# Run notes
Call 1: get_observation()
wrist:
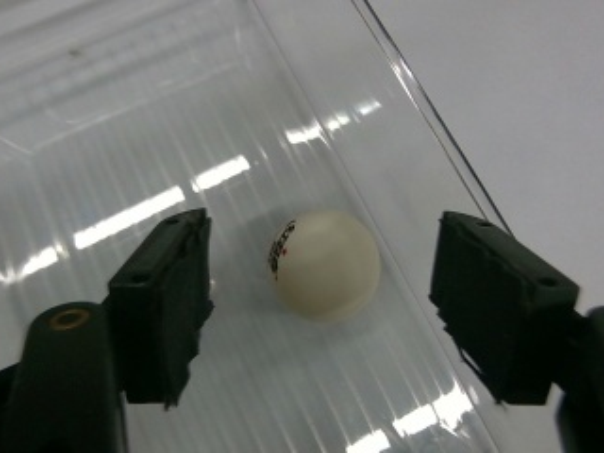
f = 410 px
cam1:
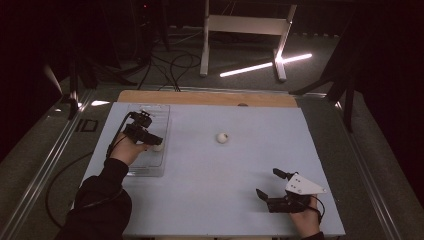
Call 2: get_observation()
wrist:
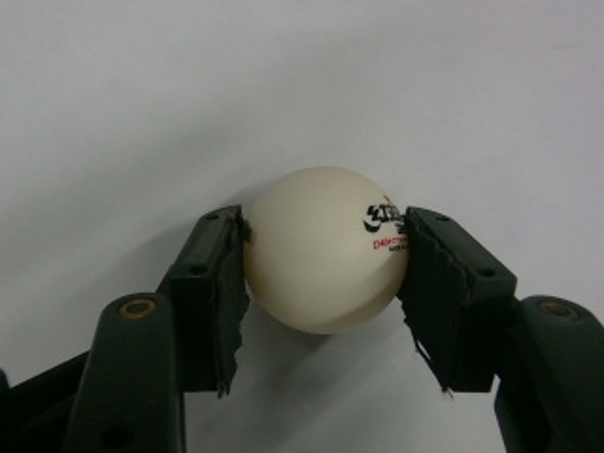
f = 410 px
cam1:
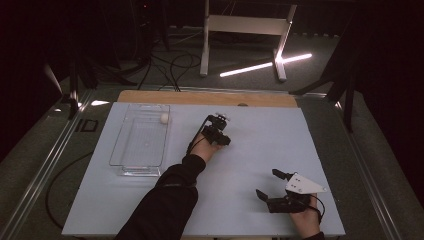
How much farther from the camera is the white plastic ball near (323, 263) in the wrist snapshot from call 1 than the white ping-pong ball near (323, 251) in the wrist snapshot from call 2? 0.080 m.
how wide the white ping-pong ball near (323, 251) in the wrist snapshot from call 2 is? 0.032 m.
